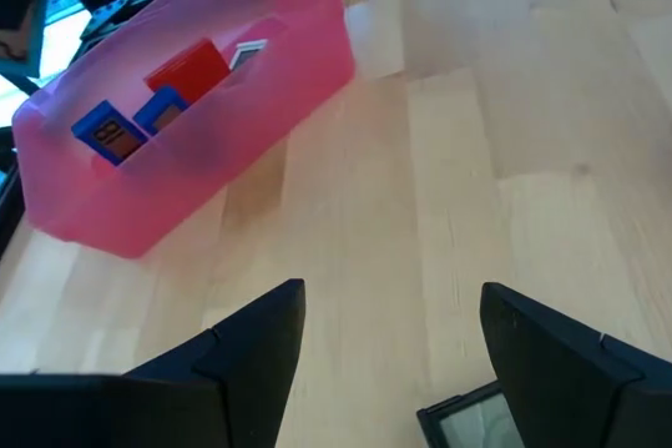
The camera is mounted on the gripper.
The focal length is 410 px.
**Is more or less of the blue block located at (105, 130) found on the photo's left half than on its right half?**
more

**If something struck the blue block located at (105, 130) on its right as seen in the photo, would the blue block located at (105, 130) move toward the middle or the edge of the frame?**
the edge

